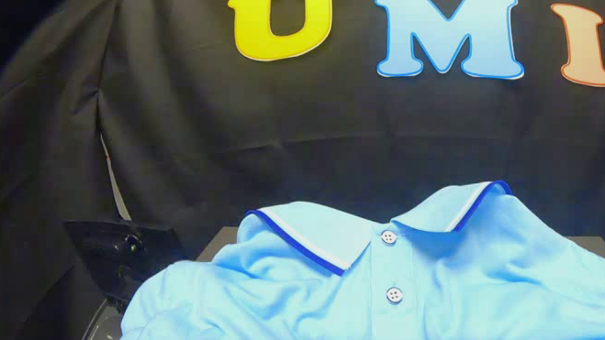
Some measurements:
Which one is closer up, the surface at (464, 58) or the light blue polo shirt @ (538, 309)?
The light blue polo shirt @ (538, 309) is closer.
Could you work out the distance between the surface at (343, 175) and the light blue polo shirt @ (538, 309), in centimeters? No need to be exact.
Straight line: 74 cm.
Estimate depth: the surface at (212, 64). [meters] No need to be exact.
0.82 m or so.
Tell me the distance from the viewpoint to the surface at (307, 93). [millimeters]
It's 797 mm away.
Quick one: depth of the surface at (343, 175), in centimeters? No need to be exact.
84 cm.
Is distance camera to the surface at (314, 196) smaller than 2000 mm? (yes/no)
yes
